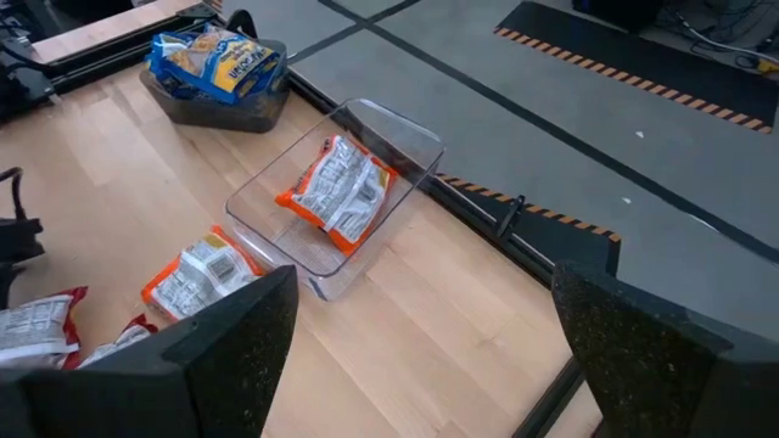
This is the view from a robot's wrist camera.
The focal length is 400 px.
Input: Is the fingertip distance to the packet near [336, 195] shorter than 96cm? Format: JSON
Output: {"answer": true}
